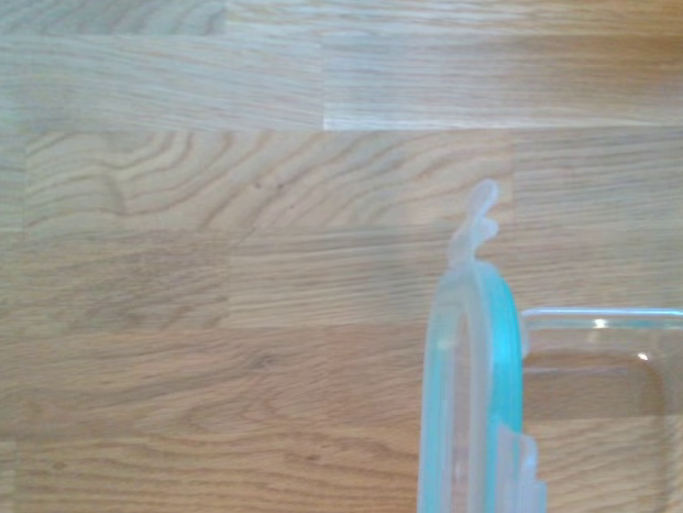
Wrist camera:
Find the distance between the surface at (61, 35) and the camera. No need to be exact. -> 14 in.
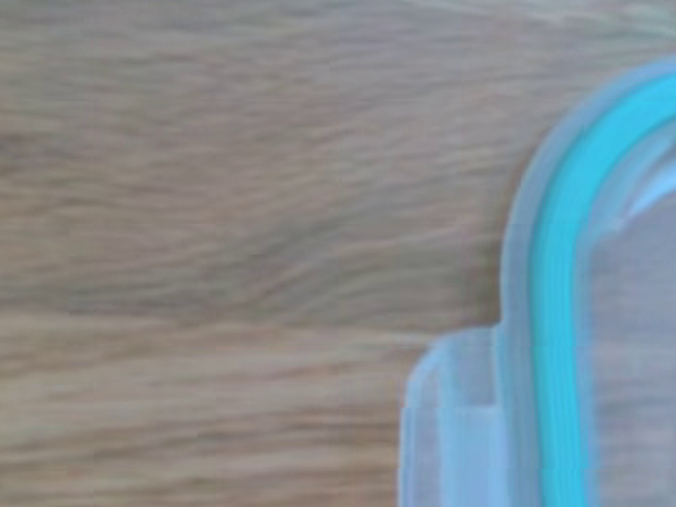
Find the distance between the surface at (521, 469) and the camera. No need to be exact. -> 7 in.
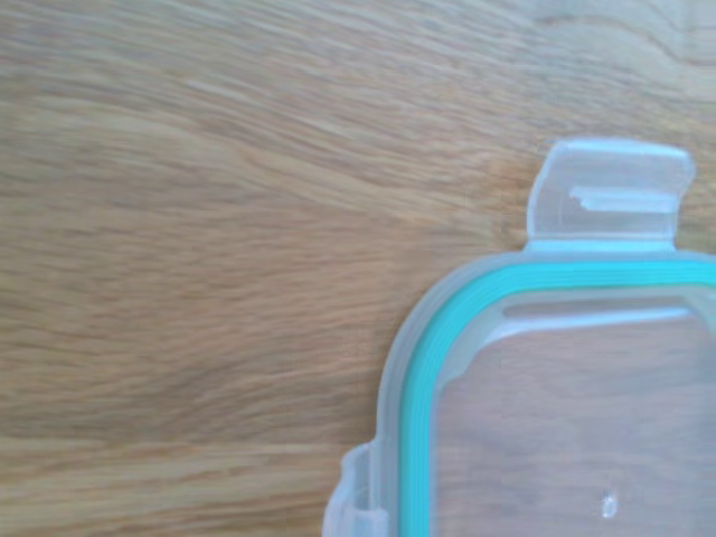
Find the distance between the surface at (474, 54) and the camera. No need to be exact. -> 6 in.
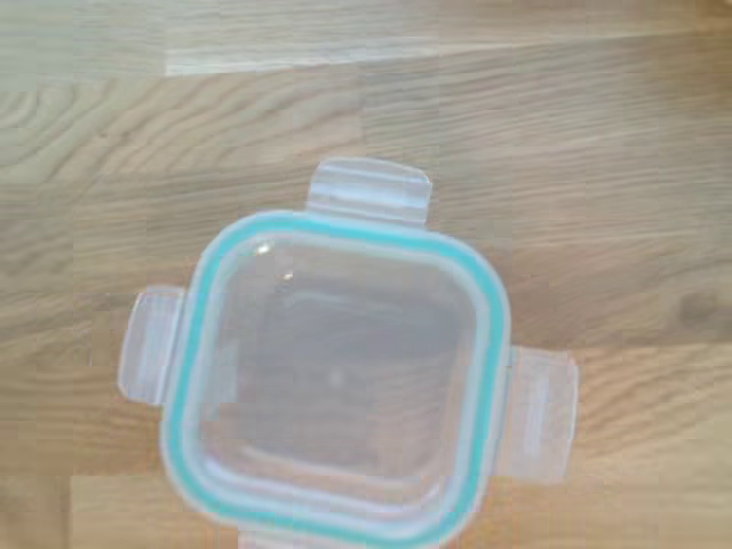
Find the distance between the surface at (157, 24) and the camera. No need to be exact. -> 14 in.
